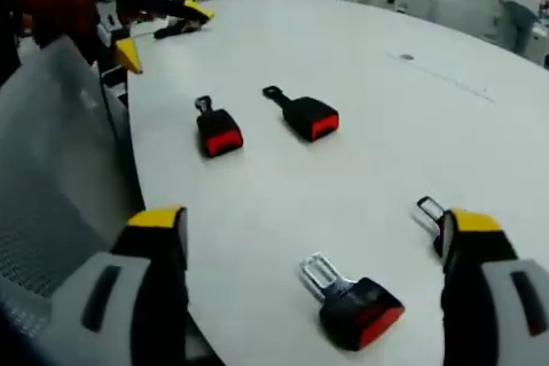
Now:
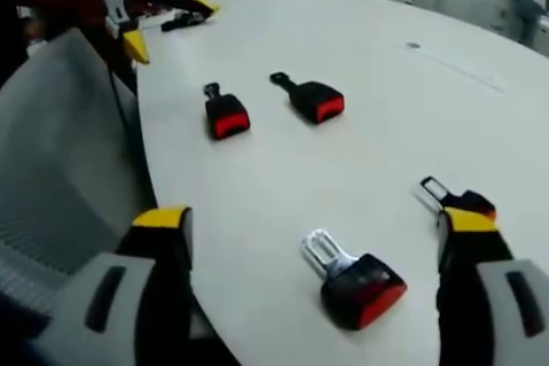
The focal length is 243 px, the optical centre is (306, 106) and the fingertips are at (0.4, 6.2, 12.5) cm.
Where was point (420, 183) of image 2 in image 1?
[416, 203]
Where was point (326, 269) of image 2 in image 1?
[324, 292]
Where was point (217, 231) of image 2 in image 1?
[212, 252]
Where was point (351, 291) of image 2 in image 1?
[349, 313]
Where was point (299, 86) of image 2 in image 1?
[293, 101]
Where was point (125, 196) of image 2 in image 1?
[115, 205]
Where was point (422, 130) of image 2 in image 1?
[417, 146]
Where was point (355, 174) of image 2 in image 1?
[351, 195]
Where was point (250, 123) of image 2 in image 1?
[243, 140]
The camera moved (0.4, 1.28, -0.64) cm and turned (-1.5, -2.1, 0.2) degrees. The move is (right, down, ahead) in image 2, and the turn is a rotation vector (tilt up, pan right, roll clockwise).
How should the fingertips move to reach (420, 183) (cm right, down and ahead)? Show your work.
Match in image 1: (416, 203)
Lens distortion: too large to triangulate
Estimated depth ≈ 21.0 cm
Right of the camera ≈ 11.1 cm
Down from the camera ≈ 7.4 cm
Offset = (right, down, depth) - fingertips = (11.1, 7.4, 21.0) - (0.4, 6.2, 12.5) = (10.7, 1.2, 8.5) cm
Between the fingers? no
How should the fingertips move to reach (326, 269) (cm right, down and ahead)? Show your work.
Match in image 1: (324, 292)
Lens distortion: too large to triangulate
Estimated depth ≈ 15.3 cm
Right of the camera ≈ 1.5 cm
Down from the camera ≈ 12.2 cm
Offset = (right, down, depth) - fingertips = (1.5, 12.2, 15.3) - (0.4, 6.2, 12.5) = (1.1, 6.0, 2.8) cm
Between the fingers? no
